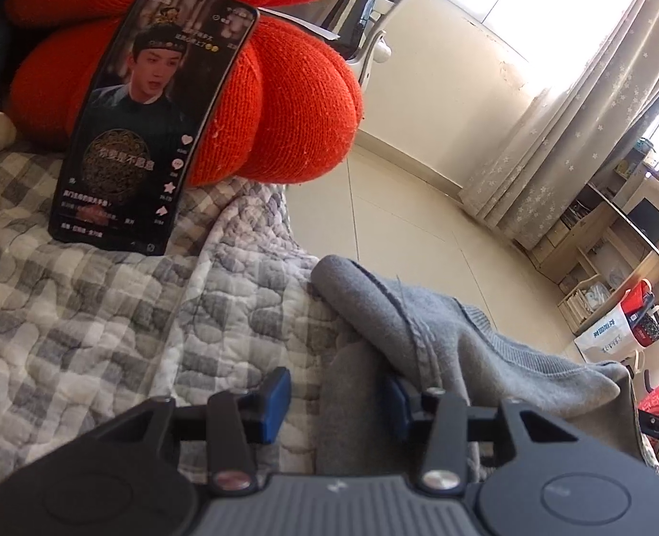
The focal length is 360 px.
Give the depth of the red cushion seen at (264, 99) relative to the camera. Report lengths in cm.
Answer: 22.3
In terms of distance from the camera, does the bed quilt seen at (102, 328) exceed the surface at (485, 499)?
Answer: Yes
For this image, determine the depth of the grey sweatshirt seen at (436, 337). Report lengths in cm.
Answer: 15.4
